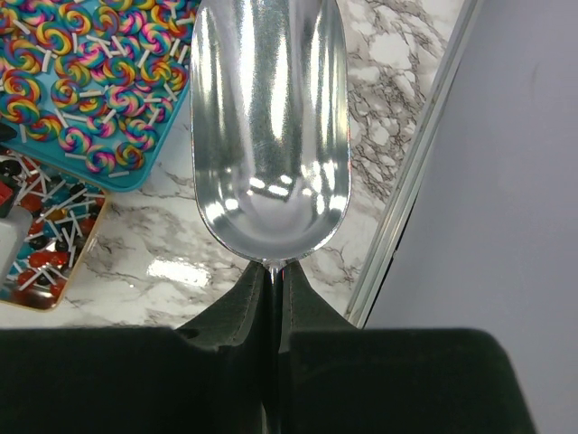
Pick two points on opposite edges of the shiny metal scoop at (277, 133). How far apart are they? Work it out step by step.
True span: about 5.5 cm
Opposite edges: (192, 136), (347, 131)
Span in pixels = sqrt((347 - 192)^2 + (136 - 131)^2) = 155 px
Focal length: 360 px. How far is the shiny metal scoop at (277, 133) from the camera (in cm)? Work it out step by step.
Distance from the camera = focal length * true span / span in pixels = 360 * 5.5 / 155 = 12.8 cm
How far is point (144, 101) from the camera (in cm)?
31.6
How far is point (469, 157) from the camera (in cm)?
42.5
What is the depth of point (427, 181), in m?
0.470
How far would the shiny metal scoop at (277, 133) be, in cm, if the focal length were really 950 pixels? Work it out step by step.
Distance from the camera = focal length * true span / span in pixels = 950 * 5.5 / 155 = 33.7 cm
